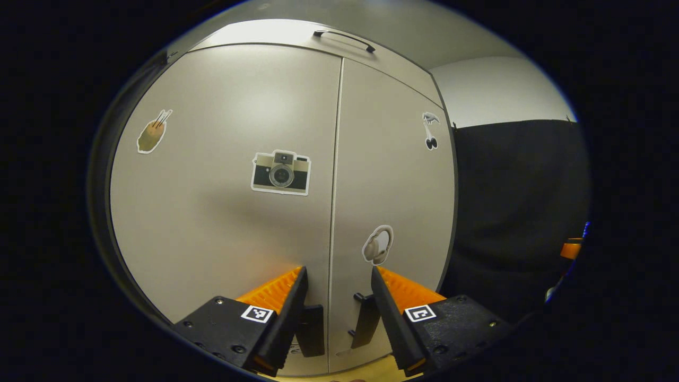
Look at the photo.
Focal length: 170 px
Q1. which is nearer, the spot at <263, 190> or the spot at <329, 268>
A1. spot at <263, 190>

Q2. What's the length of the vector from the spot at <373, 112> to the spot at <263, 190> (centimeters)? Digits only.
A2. 16.3

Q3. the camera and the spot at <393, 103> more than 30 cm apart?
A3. Nope.

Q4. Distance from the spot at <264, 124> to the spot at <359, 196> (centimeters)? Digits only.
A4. 11.8

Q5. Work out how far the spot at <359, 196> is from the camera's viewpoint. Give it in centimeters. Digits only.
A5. 16.7

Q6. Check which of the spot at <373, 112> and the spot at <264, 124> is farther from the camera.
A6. spot at <373, 112>

